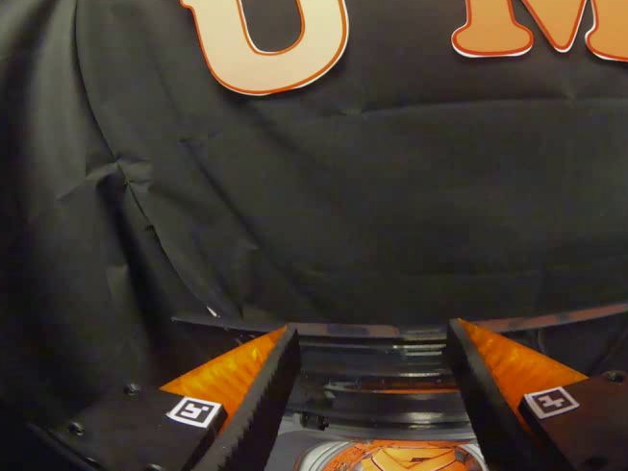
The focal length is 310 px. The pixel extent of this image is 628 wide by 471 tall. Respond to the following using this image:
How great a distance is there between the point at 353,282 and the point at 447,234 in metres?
0.258

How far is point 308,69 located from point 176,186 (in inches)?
16.55

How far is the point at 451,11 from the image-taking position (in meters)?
0.287

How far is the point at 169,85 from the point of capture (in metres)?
0.530

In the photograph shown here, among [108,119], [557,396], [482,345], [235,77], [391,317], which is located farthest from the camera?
[391,317]

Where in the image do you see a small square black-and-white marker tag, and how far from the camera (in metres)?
[195, 412], 0.074 metres

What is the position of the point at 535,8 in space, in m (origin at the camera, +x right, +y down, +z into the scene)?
(0.283, -0.351, 0.231)

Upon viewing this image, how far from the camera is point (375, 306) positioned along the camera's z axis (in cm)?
73.1

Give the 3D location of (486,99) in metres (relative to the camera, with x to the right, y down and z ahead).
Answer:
(0.240, -0.221, 0.360)

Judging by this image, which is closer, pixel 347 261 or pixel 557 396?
pixel 557 396

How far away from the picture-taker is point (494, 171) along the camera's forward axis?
0.428m

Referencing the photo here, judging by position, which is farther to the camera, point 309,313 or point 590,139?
point 309,313

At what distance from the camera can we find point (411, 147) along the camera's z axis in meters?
0.455

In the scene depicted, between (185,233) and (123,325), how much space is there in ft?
1.014

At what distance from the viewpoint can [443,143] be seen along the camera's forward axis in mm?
430

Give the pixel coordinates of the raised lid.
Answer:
[371,333]

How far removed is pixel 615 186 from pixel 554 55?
0.954ft

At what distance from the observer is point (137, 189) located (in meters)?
0.615

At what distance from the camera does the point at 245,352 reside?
129mm
